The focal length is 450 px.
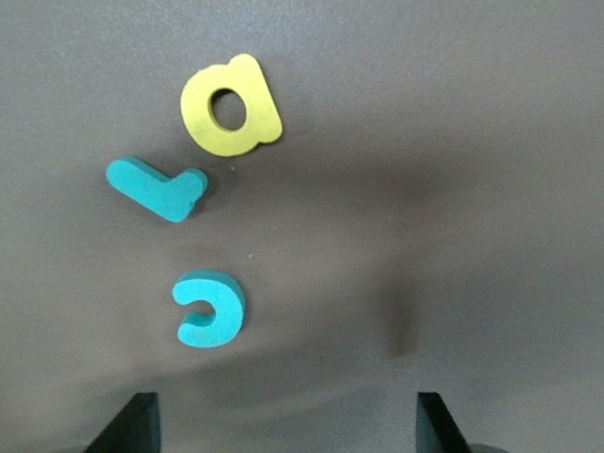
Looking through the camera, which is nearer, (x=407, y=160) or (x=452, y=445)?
(x=452, y=445)

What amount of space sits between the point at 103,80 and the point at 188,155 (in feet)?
0.10

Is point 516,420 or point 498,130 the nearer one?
point 498,130

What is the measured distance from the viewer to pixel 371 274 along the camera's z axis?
146mm

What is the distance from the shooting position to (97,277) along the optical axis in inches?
5.70

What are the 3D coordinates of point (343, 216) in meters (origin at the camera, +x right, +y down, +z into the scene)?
(0.013, -0.003, 0.140)

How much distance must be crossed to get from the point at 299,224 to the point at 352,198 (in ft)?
0.06

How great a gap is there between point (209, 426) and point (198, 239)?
72mm

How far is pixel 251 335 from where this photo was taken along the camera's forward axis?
0.15 meters

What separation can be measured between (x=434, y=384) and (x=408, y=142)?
0.287ft

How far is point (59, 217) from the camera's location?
0.456ft

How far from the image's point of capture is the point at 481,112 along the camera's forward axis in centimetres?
13.1

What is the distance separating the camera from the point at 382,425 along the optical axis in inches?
6.44

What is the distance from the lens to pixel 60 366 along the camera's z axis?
154 millimetres

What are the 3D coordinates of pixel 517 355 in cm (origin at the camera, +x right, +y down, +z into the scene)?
(7.7, 4.6, 15.6)

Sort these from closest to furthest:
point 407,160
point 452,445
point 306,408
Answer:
point 452,445, point 407,160, point 306,408

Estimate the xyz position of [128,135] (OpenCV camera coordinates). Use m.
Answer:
(-0.050, -0.026, 0.132)

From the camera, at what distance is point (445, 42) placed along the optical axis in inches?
4.94

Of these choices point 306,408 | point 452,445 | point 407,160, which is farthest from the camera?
point 306,408

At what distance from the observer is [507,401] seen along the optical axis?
161mm

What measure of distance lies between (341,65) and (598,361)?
0.14 m

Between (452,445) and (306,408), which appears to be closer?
(452,445)

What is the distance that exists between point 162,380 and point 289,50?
0.12 meters
